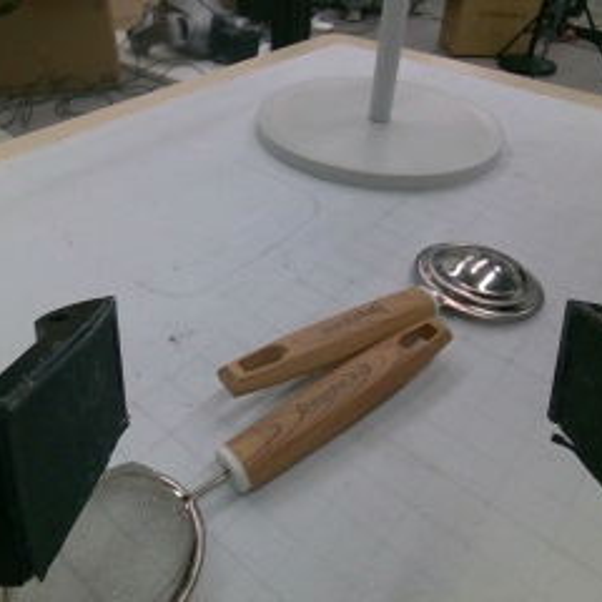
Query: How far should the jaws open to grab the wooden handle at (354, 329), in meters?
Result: 0.019
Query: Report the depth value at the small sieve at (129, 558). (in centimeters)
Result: 19.1
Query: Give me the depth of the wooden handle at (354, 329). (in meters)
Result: 0.253
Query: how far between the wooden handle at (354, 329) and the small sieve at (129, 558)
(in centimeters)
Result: 13.2
